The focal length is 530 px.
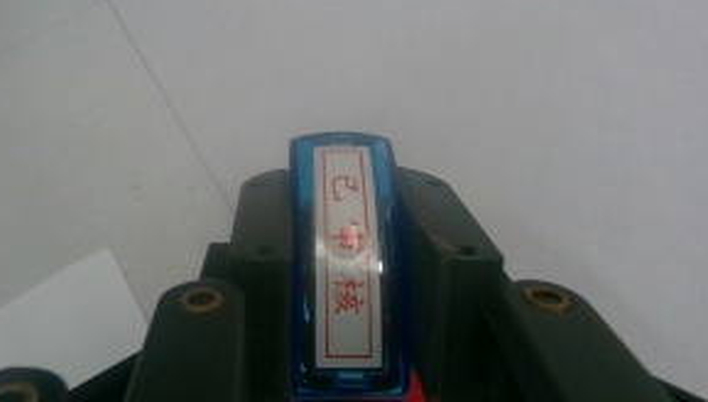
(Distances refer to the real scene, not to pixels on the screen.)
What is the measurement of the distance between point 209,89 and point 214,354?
0.449 ft

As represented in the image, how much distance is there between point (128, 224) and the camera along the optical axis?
161mm

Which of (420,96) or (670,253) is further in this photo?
(420,96)

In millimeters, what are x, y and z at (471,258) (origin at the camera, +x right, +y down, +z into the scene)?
(16, 8, 77)

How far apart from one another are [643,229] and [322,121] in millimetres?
99

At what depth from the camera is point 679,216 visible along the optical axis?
0.530ft

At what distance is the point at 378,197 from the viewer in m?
0.09

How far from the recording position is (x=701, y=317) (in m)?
0.15

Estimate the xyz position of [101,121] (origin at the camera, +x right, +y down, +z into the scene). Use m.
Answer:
(-0.088, -0.028, 0.175)

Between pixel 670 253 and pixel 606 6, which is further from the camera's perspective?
pixel 606 6

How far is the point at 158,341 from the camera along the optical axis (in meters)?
0.06

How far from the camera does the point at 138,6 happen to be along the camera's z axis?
195mm

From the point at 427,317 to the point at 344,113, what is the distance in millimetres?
106

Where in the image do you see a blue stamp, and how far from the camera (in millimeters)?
[344,261], 90 millimeters

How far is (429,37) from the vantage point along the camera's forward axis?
0.616 ft

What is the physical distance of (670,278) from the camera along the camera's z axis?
0.15m

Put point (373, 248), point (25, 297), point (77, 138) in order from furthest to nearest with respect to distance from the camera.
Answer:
1. point (77, 138)
2. point (25, 297)
3. point (373, 248)

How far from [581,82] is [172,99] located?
0.447 feet
